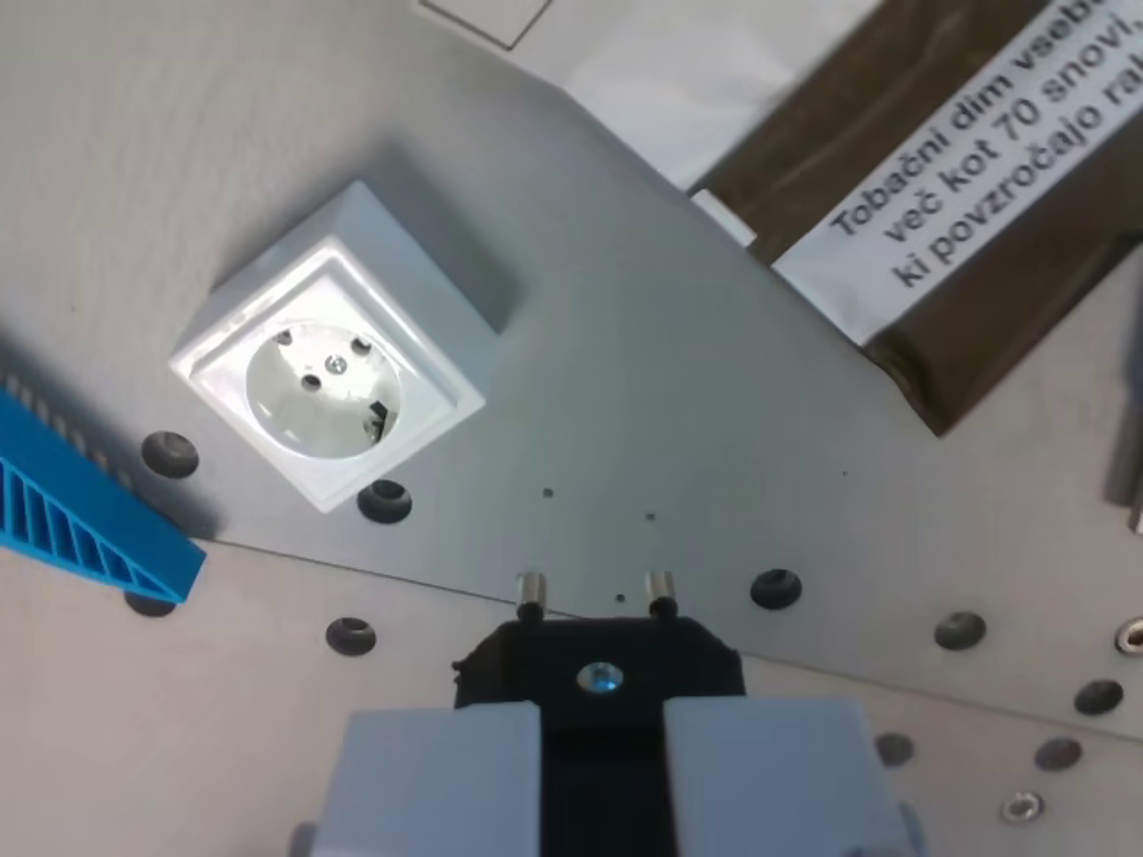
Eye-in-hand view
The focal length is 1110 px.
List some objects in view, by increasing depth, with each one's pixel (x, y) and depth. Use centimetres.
1. brown tobacco pouch: [888, 79]; 29.4 cm
2. white power socket: [343, 350]; 30.2 cm
3. blue plastic part: [58, 509]; 33.3 cm

